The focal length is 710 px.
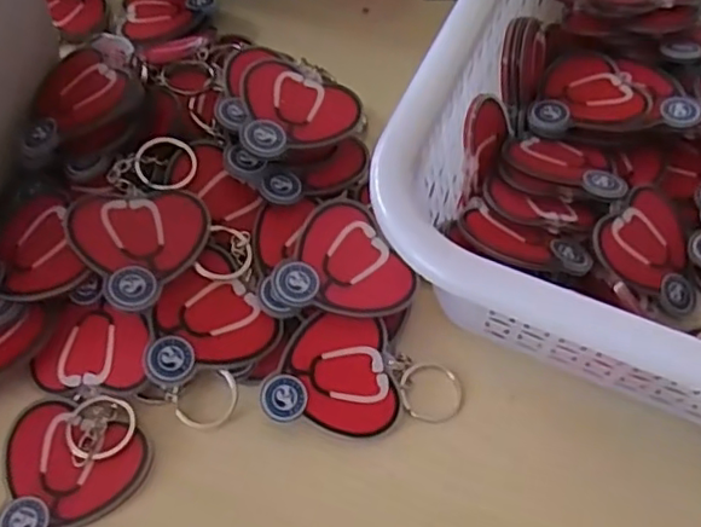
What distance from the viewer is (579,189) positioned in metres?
0.298

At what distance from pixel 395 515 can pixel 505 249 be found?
4.25 inches

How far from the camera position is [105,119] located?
0.950 feet

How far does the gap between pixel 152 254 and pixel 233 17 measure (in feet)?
0.590

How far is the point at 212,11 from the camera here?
38.5 centimetres

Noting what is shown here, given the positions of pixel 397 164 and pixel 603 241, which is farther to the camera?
pixel 603 241

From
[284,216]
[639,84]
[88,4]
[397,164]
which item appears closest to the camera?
[397,164]

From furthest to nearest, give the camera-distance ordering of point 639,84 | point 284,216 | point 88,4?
point 88,4, point 639,84, point 284,216

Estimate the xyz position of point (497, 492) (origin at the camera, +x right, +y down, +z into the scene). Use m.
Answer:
(0.053, 0.083, 0.256)

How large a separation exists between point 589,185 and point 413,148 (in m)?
0.096

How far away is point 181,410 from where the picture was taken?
0.267m

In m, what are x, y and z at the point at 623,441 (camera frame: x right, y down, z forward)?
(0.102, 0.067, 0.265)

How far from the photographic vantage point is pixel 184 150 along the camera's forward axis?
0.973ft

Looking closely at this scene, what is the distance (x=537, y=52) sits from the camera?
1.072ft

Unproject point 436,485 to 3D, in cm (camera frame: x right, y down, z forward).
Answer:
(3.1, 8.0, 25.6)

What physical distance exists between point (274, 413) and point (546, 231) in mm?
131

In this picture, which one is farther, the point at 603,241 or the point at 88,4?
the point at 88,4

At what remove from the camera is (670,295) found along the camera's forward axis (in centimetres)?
29.2

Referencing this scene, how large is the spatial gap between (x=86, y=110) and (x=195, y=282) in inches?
3.39

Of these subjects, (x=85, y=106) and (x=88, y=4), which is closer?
(x=85, y=106)

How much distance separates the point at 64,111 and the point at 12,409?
4.71 inches

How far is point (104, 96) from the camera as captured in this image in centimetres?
29.0

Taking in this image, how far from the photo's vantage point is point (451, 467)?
10.24 inches
